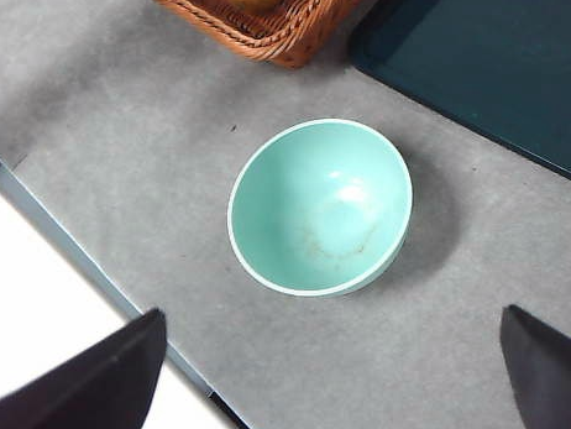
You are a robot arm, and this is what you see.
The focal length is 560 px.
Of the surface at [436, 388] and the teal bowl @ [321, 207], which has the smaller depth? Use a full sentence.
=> Of the surface at [436, 388] and the teal bowl @ [321, 207], the lower depth value goes to the surface at [436, 388].
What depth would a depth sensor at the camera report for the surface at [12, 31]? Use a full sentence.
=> The z-distance from the camera to the surface at [12, 31] is 60.8 cm.
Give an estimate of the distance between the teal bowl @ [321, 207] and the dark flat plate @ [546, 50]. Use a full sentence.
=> The teal bowl @ [321, 207] and the dark flat plate @ [546, 50] are 19.7 cm apart.
